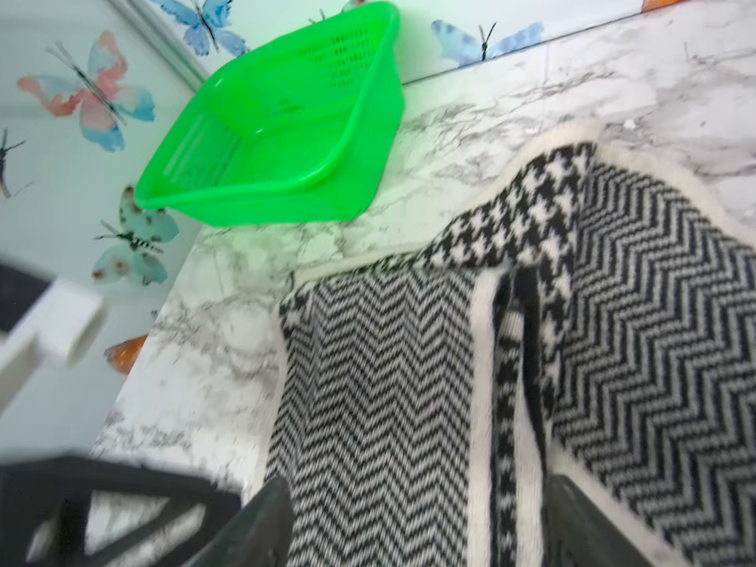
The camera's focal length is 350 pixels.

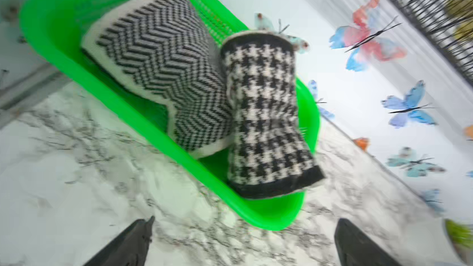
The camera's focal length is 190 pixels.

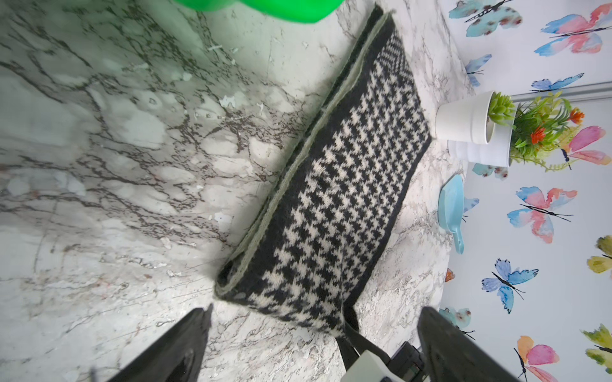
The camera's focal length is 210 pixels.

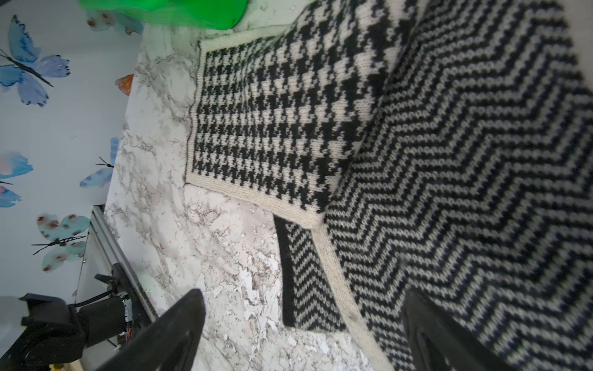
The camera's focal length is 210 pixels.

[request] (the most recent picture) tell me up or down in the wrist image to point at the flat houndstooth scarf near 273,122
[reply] up
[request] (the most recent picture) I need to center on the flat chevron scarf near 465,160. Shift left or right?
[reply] right
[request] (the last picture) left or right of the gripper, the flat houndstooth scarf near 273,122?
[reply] left
